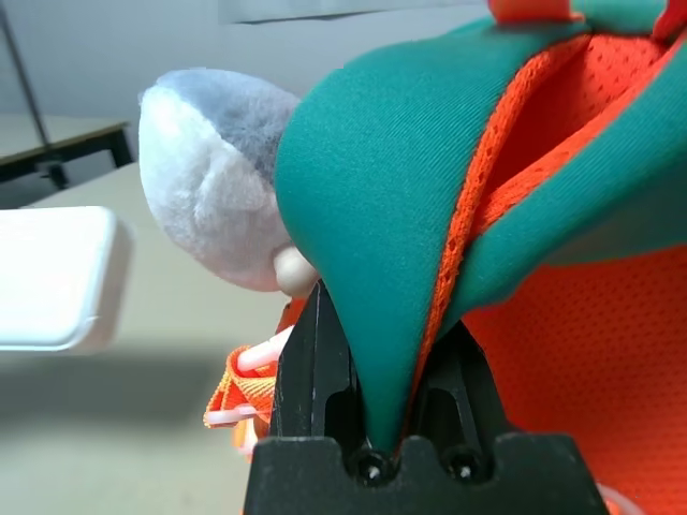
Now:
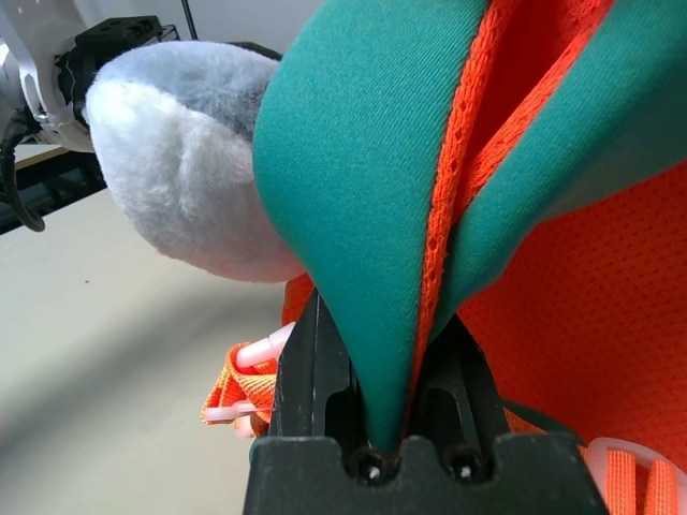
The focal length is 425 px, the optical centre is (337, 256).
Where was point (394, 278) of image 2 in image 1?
moved
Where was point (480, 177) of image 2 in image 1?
moved
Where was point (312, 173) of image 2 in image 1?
moved
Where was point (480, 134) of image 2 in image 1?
on the gripper
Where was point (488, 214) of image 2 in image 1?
moved
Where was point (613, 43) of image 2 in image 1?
moved
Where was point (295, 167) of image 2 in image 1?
moved
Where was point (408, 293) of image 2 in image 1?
moved
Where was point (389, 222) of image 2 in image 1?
moved
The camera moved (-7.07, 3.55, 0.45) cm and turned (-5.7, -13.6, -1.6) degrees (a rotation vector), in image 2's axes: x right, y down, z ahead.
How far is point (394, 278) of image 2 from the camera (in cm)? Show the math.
Same point in image 1: it moved, so can't triangulate
Estimated depth ≈ 7.4 cm
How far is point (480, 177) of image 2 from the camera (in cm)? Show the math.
Same point in image 1: it moved, so can't triangulate
Estimated depth ≈ 6.9 cm
